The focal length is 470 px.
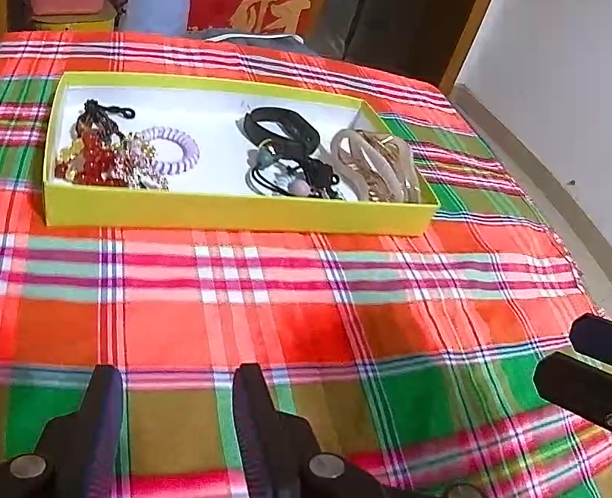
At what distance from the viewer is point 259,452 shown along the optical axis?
3.44 inches

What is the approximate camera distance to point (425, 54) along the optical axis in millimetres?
2124

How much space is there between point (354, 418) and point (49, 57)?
42.7 cm

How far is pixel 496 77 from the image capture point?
1.961 meters

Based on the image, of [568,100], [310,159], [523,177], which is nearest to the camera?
[310,159]

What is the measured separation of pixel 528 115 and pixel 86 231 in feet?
6.780

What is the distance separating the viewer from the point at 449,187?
0.448 meters

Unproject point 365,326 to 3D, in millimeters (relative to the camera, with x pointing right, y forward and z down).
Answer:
(38, 286, 47)

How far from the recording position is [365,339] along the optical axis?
0.915 feet

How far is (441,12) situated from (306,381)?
219.7 centimetres

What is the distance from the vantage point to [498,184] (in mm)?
495

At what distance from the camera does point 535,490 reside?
0.244m

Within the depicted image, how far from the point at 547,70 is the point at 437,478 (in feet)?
6.569

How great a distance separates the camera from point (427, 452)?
0.239 meters

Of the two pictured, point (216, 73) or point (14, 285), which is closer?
point (14, 285)

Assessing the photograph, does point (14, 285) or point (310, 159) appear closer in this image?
point (14, 285)

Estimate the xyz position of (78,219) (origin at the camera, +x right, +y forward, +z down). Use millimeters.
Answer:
(-134, 252, -18)

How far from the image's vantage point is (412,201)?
35.2 centimetres

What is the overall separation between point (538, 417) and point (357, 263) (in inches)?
6.87

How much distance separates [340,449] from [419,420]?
0.057m

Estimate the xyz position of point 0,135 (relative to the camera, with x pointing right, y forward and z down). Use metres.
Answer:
(-0.225, 0.288, -0.089)

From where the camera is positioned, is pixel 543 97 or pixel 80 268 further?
pixel 543 97

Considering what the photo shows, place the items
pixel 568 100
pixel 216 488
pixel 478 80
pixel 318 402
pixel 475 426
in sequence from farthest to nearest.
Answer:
pixel 478 80
pixel 568 100
pixel 475 426
pixel 318 402
pixel 216 488
